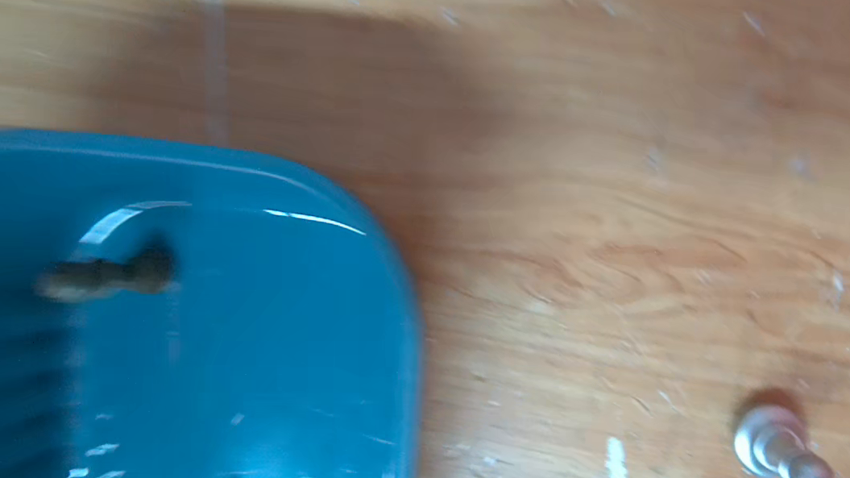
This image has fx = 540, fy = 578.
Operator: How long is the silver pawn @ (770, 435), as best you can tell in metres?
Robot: Physically, the silver pawn @ (770, 435) is about 0.03 metres in length.
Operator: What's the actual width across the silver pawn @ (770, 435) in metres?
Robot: Edge to edge, the silver pawn @ (770, 435) spans 0.02 metres.
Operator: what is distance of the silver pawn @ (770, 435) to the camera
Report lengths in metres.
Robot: Seen from the camera, the silver pawn @ (770, 435) lies at a depth of 0.19 metres.
